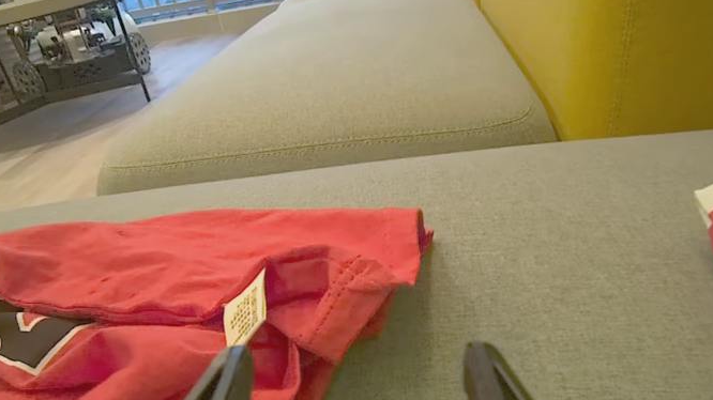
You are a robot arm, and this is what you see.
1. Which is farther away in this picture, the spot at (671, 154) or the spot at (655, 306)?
The spot at (671, 154).
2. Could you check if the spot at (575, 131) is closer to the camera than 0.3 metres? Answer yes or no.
No
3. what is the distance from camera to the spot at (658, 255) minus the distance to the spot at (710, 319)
Around 0.042 metres deeper.
